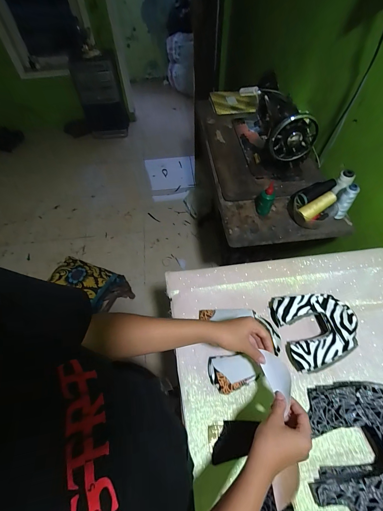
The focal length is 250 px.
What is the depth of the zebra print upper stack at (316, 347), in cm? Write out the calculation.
Edges: (271, 319), (357, 319)
Physical size ≈ 19.2 cm
Size in pixels = 357 − 271 = 86 px
Distance = focal length × physical size ÷ size in pixels = 250 × 19.2 ÷ 86 = 55.8 cm
